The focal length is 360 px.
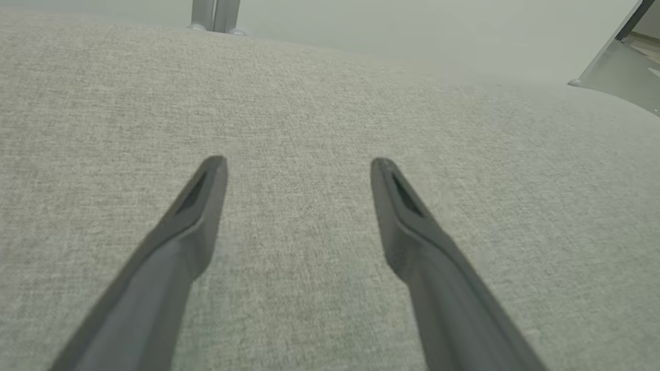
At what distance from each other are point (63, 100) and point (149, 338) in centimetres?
14.2

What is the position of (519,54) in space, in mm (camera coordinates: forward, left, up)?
(864, -440, 307)

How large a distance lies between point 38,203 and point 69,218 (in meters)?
0.012

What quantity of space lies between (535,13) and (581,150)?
0.658 metres

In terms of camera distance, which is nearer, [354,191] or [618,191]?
[354,191]

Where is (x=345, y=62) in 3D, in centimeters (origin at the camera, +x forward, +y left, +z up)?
(29.0, -1.3, 10.0)

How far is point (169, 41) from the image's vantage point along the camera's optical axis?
0.225m

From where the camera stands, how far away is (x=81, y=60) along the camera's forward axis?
0.175 meters

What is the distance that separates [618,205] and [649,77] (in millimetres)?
3645

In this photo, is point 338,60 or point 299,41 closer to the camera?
point 338,60

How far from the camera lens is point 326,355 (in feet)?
0.371

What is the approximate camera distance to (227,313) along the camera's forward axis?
0.363 ft

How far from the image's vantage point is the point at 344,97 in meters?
0.233

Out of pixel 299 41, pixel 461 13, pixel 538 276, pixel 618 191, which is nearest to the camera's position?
pixel 538 276

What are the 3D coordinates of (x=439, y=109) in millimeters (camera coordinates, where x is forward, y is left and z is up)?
(263, -77, 54)

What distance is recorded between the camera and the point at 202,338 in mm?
103

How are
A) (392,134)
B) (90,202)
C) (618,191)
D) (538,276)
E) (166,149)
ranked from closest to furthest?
1. (90,202)
2. (166,149)
3. (538,276)
4. (392,134)
5. (618,191)

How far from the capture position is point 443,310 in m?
0.070

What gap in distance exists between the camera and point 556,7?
0.797 metres

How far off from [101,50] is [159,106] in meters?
0.067

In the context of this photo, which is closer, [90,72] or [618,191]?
[90,72]

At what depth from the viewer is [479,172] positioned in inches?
8.39

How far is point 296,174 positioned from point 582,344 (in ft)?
0.420
